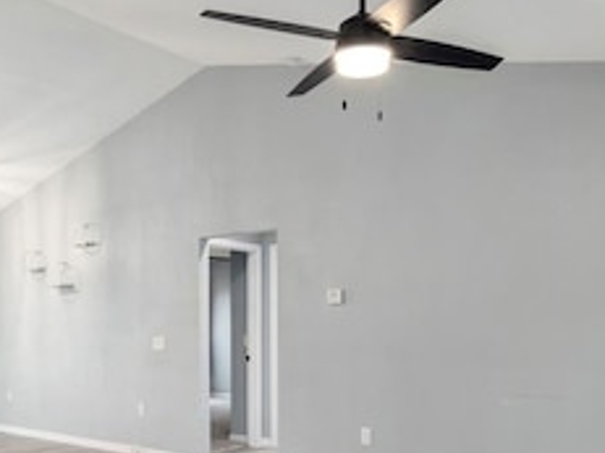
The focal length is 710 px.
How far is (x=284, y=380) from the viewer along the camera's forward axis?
5.81 m

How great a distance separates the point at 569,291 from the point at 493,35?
64.5 inches

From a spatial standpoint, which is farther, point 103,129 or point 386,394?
point 103,129

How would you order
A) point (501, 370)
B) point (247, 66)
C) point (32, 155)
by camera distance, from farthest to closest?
point (32, 155) → point (247, 66) → point (501, 370)

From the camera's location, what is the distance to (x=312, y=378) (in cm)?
565

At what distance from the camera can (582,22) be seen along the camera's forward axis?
3947 millimetres

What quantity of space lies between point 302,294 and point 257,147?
1374 mm

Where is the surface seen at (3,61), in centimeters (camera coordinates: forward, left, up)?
(581, 241, 129)

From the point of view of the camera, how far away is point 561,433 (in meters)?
4.51

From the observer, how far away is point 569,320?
4585mm

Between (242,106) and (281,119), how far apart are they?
1.55ft

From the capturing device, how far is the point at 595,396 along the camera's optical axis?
444 centimetres

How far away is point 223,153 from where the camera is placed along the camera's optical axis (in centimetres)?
651

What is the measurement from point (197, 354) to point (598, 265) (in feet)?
11.8

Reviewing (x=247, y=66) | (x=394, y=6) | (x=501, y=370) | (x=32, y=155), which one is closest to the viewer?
(x=394, y=6)

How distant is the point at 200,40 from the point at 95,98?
5.43 ft

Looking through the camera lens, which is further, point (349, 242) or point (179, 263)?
point (179, 263)

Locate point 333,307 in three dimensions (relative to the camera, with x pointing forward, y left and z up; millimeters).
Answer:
(5619, -239, -670)

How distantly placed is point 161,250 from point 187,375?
126 cm

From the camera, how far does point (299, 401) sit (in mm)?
5686

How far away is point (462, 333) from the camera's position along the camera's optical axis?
497 centimetres

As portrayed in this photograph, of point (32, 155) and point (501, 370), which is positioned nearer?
point (501, 370)

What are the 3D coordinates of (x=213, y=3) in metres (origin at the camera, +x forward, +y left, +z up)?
(4.50, 0.55, 1.30)
